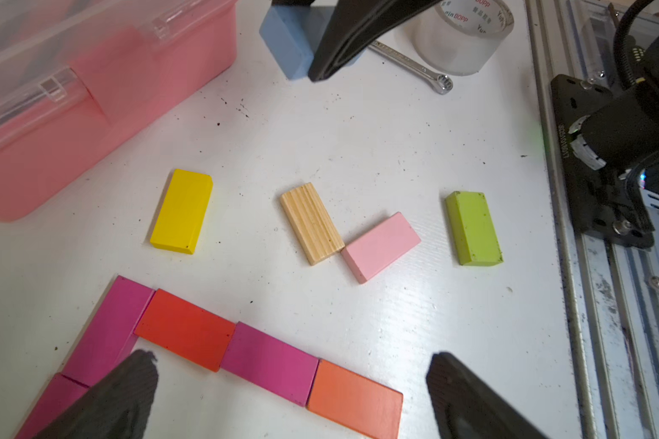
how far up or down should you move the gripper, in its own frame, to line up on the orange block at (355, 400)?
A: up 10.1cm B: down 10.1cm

B: down 10.1cm

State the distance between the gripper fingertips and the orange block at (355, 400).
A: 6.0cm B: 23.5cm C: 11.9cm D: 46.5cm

C: 11.9cm

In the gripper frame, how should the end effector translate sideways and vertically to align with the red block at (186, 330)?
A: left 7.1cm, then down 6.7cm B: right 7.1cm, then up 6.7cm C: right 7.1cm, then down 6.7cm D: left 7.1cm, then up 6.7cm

A: left 7.1cm, then down 6.7cm

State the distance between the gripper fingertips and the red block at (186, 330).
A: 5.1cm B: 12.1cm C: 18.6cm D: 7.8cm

B: 12.1cm

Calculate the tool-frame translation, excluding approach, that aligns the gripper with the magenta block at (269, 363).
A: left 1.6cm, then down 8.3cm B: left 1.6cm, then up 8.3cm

A: left 1.6cm, then down 8.3cm

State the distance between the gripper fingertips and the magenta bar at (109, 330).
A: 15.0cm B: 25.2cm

A: 15.0cm

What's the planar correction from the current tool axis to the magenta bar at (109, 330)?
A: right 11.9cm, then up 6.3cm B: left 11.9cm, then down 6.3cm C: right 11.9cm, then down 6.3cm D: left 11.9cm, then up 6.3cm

B: left 11.9cm, then down 6.3cm

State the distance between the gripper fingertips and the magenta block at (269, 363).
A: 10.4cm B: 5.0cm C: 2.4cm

A: 10.4cm

